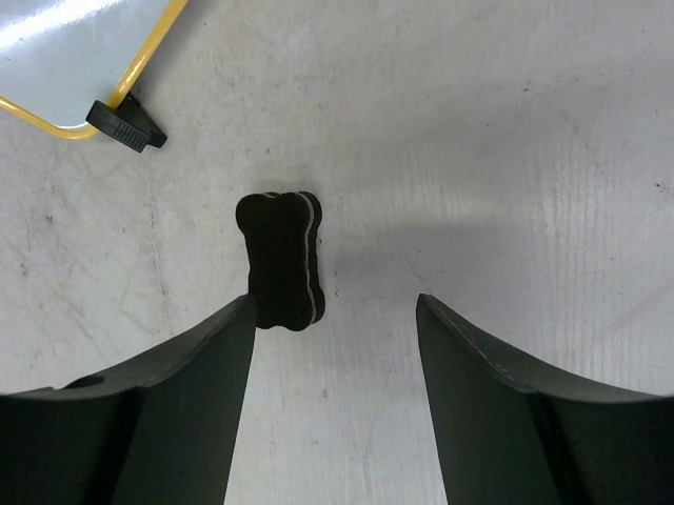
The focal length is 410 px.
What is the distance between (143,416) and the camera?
6.5cm

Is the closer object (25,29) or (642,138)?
(642,138)

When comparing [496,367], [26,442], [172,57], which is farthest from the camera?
[172,57]

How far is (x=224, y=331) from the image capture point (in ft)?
0.357

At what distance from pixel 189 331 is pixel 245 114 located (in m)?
0.153

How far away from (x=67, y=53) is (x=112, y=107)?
0.029 metres

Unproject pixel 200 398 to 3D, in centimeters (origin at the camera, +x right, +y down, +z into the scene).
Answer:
(-3.1, 3.1, 9.1)

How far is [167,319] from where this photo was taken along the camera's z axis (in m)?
0.261

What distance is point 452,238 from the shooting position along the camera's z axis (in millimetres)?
196

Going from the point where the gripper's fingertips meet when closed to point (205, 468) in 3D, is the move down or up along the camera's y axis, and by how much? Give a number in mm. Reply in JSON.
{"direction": "down", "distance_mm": 32}

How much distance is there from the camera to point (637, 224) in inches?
6.71

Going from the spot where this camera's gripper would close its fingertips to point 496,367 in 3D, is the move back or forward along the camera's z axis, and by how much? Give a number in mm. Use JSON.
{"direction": "back", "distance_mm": 65}

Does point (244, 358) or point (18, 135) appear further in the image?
point (18, 135)

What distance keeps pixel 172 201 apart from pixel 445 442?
20.7 cm

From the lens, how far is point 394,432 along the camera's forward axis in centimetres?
21.9

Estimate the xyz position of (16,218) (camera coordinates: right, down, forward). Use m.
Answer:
(-0.236, -0.029, 0.298)

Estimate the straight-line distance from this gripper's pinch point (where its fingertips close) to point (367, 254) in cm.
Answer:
6.7

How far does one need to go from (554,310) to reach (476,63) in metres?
0.117

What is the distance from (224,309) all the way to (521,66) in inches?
6.33

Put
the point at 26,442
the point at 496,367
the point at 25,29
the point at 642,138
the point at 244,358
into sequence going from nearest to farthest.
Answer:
the point at 26,442, the point at 496,367, the point at 244,358, the point at 642,138, the point at 25,29

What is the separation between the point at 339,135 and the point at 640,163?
132mm

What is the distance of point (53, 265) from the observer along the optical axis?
29.1 centimetres

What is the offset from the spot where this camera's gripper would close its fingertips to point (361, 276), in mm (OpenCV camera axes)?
(14, -8, 64)

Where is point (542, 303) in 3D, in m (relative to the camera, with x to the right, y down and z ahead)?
(0.094, 0.021, 0.187)

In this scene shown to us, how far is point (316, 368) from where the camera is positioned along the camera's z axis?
23.0 centimetres

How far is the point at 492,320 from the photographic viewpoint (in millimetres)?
195

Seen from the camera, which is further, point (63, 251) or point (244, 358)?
point (63, 251)
